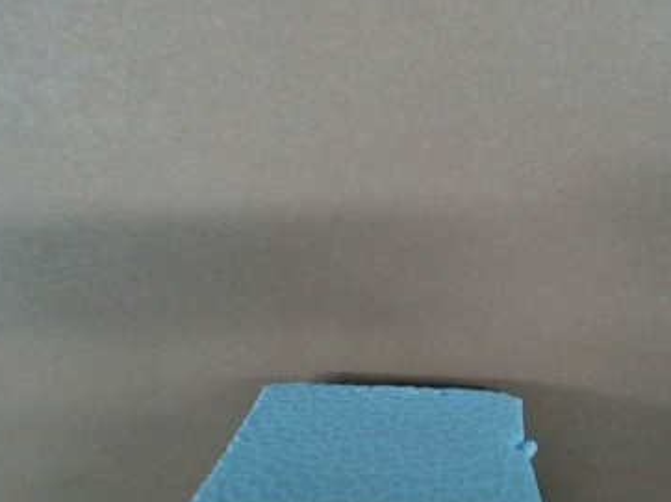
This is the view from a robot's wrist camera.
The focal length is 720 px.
Give a pixel on a light sky-blue block, and its distance along the optical axis in cm.
Answer: 364,486, 12 cm
